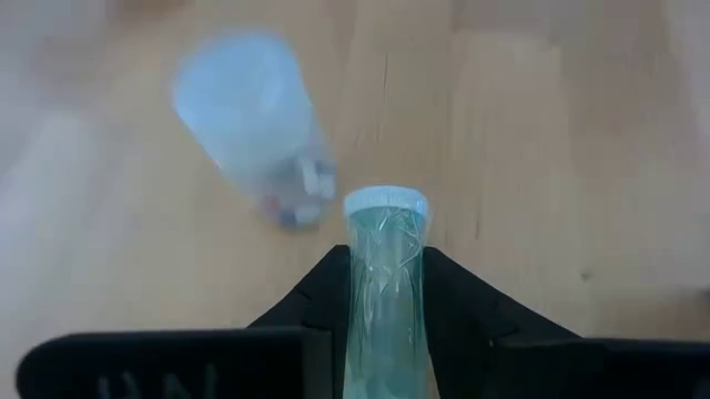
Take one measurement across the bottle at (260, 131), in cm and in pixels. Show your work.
Real span: about 3.2 cm
Edges: (206, 151), (314, 112)
Apparent span = sqrt((314 - 206)^2 + (151 - 112)^2) = 115 px
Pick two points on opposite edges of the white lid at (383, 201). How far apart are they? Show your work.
Real span: about 2.6 cm
Edges: (344, 201), (427, 202)
Apparent span = sqrt((427 - 344)^2 + (202 - 201)^2) = 83 px
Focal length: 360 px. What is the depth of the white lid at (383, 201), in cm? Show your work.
Depth = focal length * real span / apparent span = 360 * 2.6 / 83 = 11.3 cm
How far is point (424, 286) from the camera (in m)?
0.092
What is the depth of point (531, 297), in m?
0.120
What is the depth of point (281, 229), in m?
0.138
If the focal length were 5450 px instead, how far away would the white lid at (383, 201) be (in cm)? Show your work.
Depth = focal length * real span / apparent span = 5450 * 2.6 / 83 = 170.7 cm
